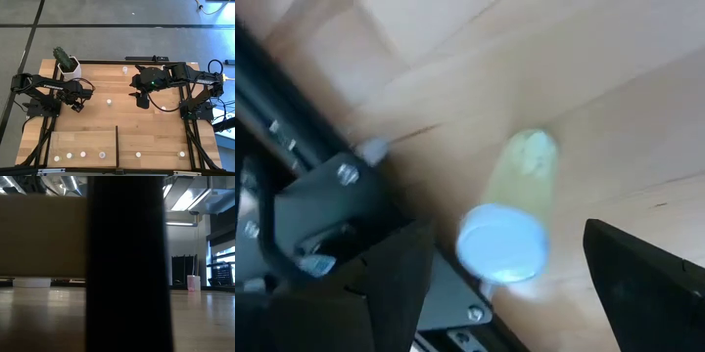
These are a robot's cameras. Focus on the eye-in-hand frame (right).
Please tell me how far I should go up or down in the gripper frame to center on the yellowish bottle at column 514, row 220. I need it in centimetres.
up 1.4 centimetres

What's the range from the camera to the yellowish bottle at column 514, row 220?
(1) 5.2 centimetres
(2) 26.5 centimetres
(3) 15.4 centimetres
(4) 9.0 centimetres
(4) 9.0 centimetres

